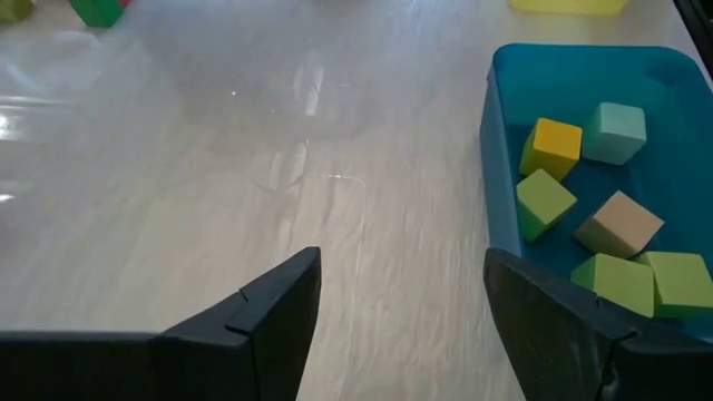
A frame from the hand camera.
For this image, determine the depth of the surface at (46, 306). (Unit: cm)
23.4 cm.
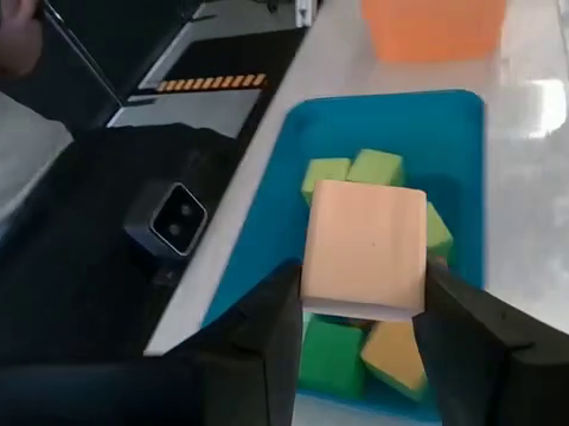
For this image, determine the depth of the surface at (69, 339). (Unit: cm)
34.6 cm.
